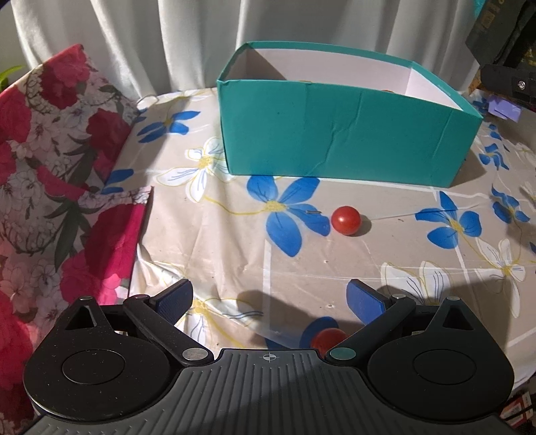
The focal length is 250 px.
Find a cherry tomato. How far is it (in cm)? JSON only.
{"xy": [346, 220], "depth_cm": 21.1}
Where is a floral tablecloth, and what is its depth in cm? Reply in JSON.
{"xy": [218, 240], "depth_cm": 21.5}
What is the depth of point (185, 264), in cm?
20.2
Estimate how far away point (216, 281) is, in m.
0.193
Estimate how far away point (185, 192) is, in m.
0.257
